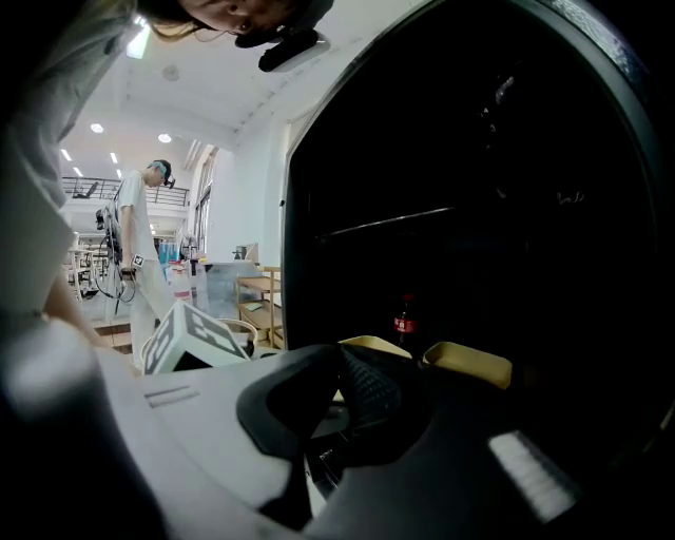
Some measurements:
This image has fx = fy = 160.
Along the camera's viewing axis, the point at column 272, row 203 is 152 cm out.
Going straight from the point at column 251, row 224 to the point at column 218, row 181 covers 184 cm.
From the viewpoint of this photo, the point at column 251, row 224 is 162 cm away.
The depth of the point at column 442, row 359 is 30 cm.
